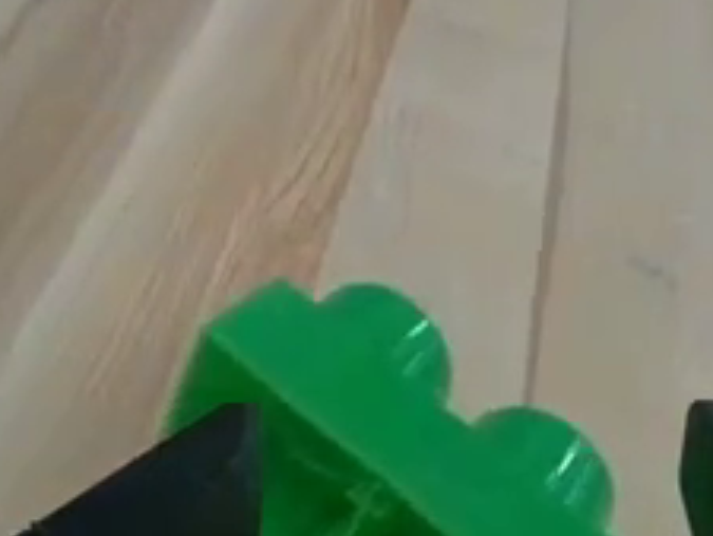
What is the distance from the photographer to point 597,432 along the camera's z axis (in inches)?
7.62

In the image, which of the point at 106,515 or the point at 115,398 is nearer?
the point at 106,515

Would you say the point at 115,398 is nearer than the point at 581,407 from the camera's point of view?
Yes

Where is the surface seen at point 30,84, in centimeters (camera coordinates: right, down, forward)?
(-6.6, -3.7, 21.1)

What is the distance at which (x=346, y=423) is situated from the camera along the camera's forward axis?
139 mm

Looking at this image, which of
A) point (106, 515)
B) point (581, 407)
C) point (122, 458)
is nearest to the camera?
point (106, 515)

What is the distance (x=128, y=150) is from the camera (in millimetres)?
207

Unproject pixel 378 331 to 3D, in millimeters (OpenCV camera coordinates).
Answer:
(4, 10, 157)

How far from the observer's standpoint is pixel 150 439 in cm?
16.6

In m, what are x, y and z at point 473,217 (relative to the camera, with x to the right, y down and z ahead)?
(0.026, -0.011, 0.224)

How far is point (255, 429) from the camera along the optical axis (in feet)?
0.327

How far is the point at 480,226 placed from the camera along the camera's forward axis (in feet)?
0.730

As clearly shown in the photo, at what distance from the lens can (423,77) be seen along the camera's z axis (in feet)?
0.828

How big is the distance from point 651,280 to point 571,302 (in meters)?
0.024

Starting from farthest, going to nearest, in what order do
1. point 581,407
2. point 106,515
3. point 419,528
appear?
point 581,407
point 419,528
point 106,515

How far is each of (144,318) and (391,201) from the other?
63 millimetres

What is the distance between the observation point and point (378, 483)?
136 mm

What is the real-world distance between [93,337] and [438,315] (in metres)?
0.066

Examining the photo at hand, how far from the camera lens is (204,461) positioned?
8.9cm

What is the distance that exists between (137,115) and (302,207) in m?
0.039

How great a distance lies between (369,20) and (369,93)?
0.098 ft

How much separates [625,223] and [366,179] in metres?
0.064

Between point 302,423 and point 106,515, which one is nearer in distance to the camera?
point 106,515
